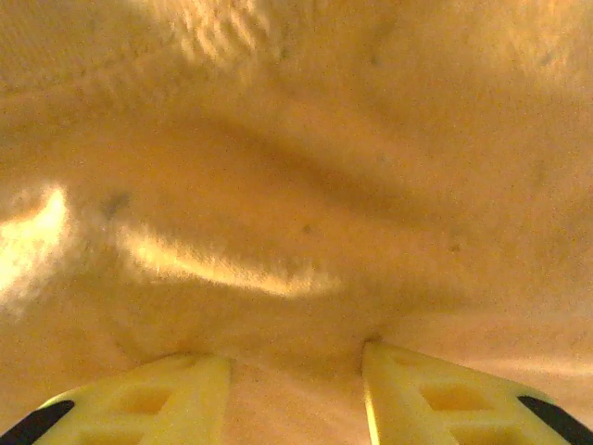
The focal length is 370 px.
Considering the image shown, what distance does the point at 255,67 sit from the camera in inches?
2.43

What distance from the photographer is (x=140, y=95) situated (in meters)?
0.064

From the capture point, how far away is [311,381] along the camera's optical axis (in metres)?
0.095

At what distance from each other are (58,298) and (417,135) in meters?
0.081

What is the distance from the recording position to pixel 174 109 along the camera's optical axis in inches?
2.56

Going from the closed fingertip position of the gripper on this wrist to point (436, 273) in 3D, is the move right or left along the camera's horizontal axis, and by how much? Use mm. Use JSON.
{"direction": "right", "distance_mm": 32}

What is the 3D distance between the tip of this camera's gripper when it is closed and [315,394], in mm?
12

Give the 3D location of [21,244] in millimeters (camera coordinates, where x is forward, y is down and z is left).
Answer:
(72, 4, 54)

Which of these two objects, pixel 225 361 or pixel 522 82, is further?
pixel 225 361

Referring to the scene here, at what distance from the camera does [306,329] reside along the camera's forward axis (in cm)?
8.6

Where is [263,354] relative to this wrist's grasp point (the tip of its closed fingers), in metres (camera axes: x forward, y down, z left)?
(-0.004, -0.003, 0.008)

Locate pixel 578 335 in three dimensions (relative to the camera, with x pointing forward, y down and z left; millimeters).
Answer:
(96, 30, -76)

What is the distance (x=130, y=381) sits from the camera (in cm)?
7.1

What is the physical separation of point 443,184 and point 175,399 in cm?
6.7

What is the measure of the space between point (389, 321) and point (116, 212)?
6.6 cm

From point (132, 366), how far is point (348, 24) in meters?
0.087

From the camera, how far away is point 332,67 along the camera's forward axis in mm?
64

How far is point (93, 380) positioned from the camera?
8.9 centimetres

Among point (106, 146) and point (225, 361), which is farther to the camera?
point (225, 361)

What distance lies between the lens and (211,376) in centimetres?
7.7

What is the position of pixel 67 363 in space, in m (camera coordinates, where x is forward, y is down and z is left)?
(0.086, 0.033, 0.054)

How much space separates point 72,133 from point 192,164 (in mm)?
22
